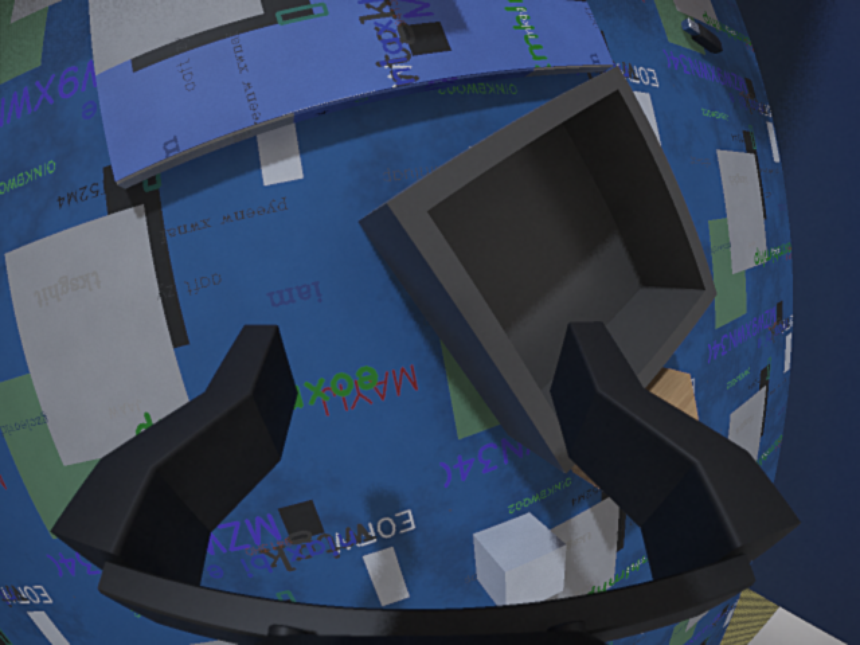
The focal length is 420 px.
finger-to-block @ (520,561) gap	4.6 inches
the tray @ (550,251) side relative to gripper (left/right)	Right
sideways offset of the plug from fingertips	Right: 7.5 inches
